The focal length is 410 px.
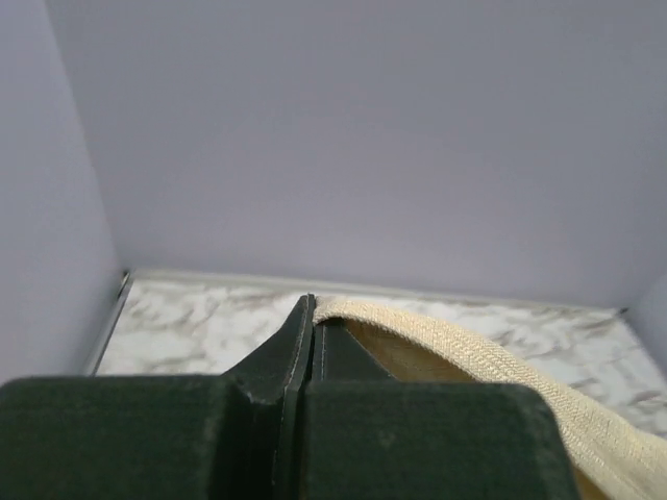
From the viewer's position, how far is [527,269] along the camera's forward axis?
0.885m

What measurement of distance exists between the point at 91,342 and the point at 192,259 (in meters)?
0.228

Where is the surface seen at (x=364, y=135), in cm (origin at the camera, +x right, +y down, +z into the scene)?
(4.4, -18.6, 63.7)

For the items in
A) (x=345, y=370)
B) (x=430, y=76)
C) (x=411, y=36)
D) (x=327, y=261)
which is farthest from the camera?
(x=327, y=261)

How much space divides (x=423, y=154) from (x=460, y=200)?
0.128 metres

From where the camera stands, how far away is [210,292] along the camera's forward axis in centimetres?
81.5

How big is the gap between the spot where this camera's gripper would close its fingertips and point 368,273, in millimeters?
723

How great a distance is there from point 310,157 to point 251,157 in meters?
0.093

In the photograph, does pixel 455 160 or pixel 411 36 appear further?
pixel 455 160

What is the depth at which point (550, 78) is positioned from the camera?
0.588 meters

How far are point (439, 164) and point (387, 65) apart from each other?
7.55 inches

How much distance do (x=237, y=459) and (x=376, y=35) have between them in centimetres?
58.4

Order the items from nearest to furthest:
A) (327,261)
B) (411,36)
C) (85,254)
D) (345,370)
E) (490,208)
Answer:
(345,370)
(411,36)
(85,254)
(490,208)
(327,261)

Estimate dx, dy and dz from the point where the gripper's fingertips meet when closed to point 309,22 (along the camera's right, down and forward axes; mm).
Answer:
(-29, -317, 369)

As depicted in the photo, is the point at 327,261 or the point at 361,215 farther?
the point at 327,261

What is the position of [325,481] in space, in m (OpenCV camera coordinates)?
(-0.001, 0.017, 0.030)

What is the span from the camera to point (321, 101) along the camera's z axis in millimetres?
594

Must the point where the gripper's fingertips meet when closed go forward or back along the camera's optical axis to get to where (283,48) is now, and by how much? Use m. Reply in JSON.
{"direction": "forward", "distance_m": 0.390}

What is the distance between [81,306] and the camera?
0.666 m

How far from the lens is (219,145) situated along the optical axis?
63.5 centimetres

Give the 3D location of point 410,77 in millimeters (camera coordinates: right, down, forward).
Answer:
(105, -252, 576)

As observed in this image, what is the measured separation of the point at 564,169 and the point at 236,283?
0.653m

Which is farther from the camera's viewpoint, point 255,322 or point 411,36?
point 255,322

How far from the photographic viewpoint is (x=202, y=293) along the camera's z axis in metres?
0.810

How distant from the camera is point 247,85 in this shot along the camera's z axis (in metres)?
0.571

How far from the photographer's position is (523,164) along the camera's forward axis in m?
0.690

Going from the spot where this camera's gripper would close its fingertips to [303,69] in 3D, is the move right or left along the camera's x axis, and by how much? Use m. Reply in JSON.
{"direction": "left", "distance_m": 0.038}
